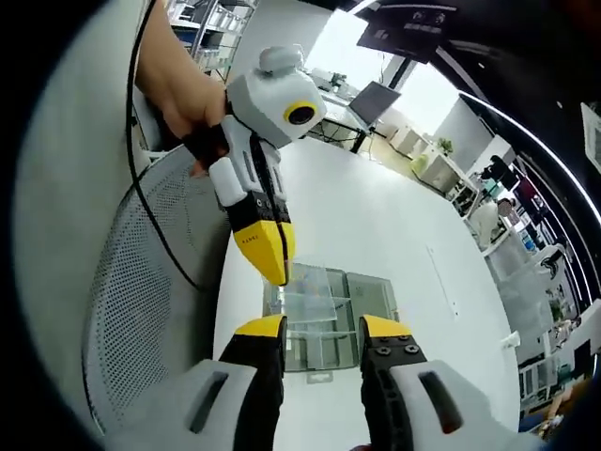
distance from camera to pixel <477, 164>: 4.49 meters
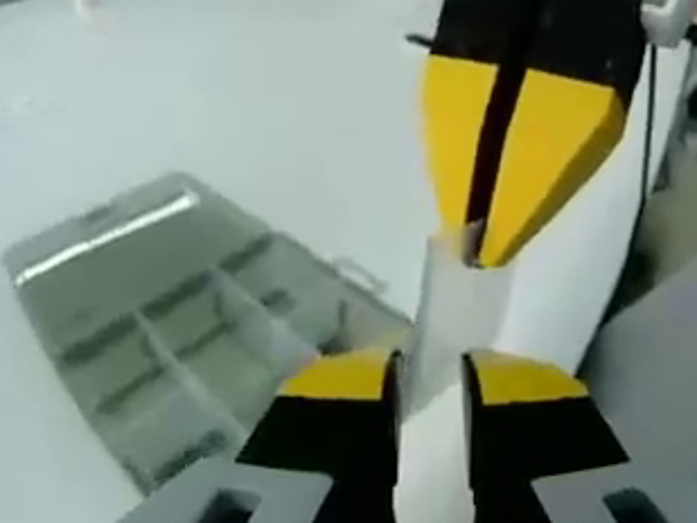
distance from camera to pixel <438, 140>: 0.11 meters
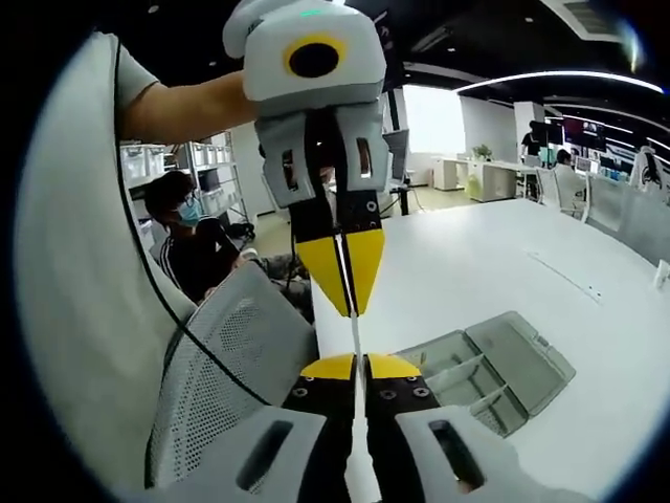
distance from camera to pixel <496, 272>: 0.43 meters
